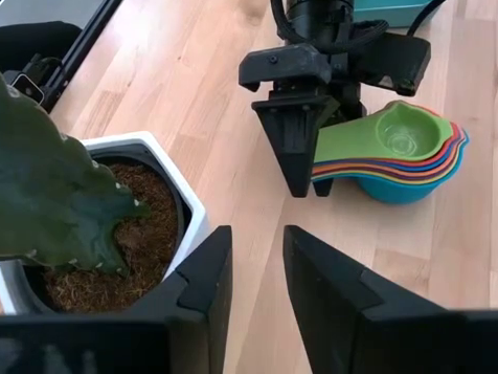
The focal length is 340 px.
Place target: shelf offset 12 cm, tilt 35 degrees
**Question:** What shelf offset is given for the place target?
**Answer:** 12 cm

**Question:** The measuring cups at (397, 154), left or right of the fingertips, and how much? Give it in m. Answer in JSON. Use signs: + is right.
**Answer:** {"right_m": 0.126}

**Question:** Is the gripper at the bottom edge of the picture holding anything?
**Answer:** No, its black jaws are open and empty.

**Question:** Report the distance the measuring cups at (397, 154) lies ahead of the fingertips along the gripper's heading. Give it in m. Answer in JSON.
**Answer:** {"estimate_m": 0.169}

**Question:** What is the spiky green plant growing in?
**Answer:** A white pot with brown soil

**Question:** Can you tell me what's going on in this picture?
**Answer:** A robot's open black gripper is over a light wooden surface, with a potted cactus-like plant on the left and another black gripper by a stack of colorful scoop-like cups on the right.

